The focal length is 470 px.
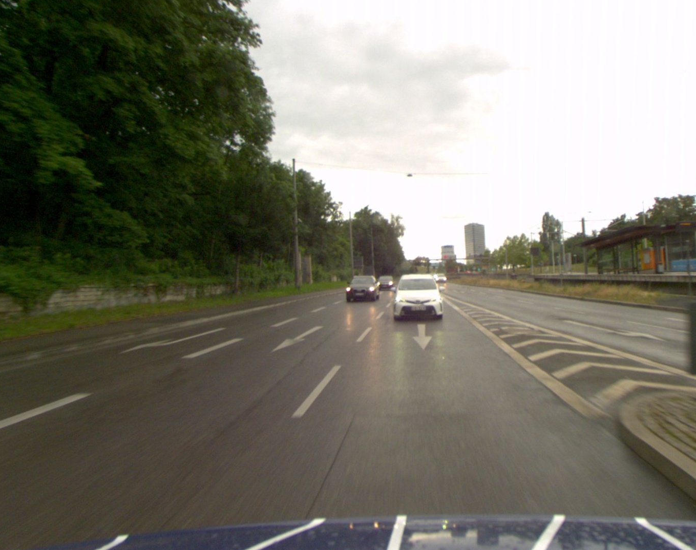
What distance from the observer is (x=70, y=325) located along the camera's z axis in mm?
15694

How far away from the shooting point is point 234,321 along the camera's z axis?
19.0 m

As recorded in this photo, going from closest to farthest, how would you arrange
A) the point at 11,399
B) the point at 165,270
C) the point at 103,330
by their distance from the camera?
1. the point at 11,399
2. the point at 103,330
3. the point at 165,270

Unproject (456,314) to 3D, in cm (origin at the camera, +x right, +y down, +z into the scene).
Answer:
(425, 154, 1755)

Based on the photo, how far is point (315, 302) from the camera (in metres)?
29.5

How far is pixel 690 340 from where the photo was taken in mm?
4153

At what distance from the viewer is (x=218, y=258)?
126 ft

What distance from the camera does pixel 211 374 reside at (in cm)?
881

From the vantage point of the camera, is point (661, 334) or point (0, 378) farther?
point (661, 334)

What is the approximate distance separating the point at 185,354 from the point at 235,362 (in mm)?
2039

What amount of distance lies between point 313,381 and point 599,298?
19.4 m

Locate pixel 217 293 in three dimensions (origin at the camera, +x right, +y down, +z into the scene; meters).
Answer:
(-7.66, 1.12, 29.37)

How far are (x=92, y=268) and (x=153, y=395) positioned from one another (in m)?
16.1

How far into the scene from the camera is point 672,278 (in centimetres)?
2604

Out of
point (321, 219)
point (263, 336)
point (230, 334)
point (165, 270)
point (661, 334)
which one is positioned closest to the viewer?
point (661, 334)

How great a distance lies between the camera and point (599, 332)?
11.6 m

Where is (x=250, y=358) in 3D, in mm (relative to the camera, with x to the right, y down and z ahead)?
(-2004, 1786, 10284)

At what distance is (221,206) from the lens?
29820mm

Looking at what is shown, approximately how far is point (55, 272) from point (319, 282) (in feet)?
125

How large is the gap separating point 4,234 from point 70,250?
191 inches

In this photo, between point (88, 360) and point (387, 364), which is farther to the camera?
point (88, 360)

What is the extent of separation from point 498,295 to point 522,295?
4.80 ft

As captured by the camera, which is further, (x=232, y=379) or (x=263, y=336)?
(x=263, y=336)
